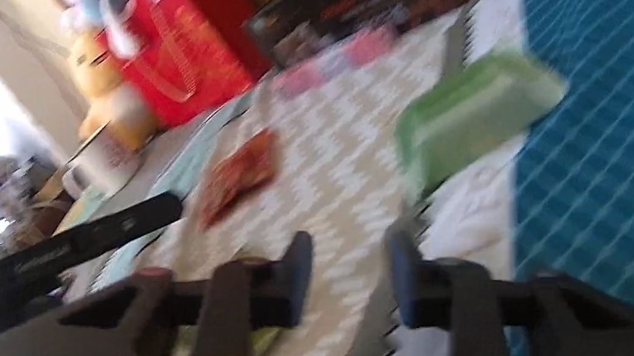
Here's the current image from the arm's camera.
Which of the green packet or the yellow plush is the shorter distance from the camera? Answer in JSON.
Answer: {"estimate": "green packet"}
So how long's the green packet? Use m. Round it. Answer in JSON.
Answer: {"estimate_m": 0.08}
